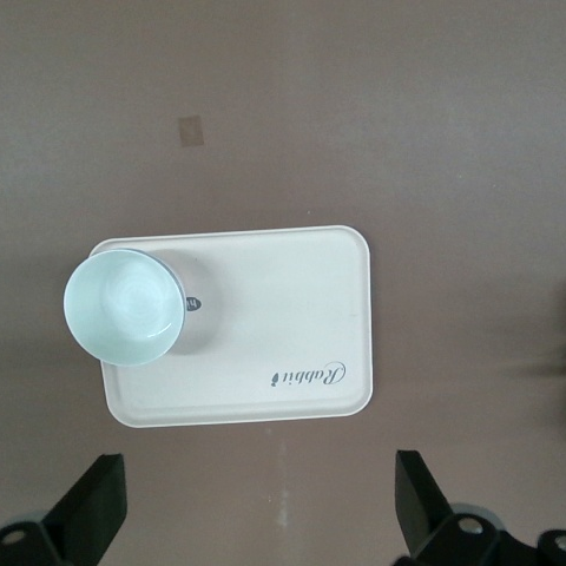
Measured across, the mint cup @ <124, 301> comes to 11.7 cm.
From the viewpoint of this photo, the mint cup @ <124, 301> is 49.6 cm away.
